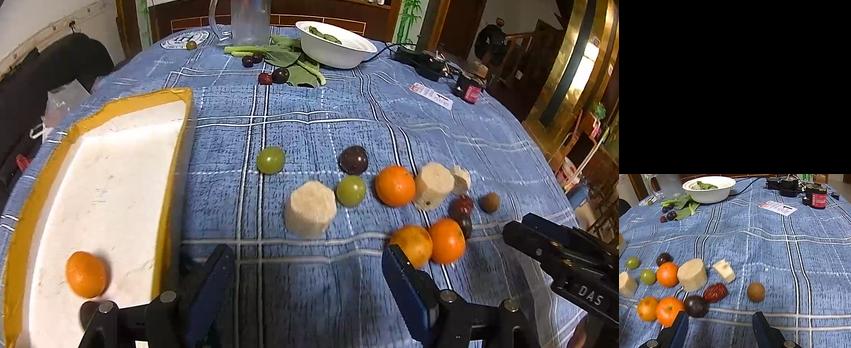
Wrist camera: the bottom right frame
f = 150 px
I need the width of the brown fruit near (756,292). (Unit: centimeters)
2.1 cm
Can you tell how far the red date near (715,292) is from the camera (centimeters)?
17.5 cm
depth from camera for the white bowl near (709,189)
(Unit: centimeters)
33.2 cm
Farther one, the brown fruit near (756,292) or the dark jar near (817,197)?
the dark jar
